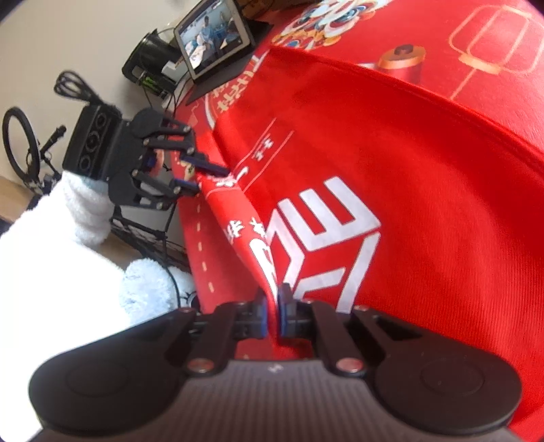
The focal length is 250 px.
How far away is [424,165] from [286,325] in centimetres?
11.6

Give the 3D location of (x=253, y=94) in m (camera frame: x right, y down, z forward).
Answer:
(-0.028, -0.177, 0.286)

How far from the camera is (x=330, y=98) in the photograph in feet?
0.643

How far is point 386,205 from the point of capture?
0.137 metres

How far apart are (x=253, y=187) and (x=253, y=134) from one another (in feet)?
0.246

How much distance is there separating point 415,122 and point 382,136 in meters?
0.026

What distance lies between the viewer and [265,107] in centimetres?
26.3

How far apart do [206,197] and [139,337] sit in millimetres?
186

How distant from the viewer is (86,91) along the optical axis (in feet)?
0.650

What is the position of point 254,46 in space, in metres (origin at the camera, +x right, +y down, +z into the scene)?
(-0.040, -0.364, 0.389)

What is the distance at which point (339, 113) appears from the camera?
0.611 ft

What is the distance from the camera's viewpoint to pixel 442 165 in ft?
0.383

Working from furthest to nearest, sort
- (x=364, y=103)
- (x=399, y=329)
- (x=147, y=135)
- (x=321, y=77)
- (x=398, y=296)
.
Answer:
(x=147, y=135) > (x=321, y=77) > (x=364, y=103) > (x=398, y=296) > (x=399, y=329)

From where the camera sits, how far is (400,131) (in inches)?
5.60

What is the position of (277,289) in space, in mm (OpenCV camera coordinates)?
(2, 30, 134)

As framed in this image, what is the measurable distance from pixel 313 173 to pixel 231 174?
0.112 m

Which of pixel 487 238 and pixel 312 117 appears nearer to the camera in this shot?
pixel 487 238

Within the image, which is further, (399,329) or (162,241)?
(162,241)

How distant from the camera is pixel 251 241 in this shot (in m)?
0.171

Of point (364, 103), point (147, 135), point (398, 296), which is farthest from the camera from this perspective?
point (147, 135)

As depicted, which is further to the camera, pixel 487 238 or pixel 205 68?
pixel 205 68

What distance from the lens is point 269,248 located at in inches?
7.57

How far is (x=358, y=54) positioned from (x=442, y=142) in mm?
164
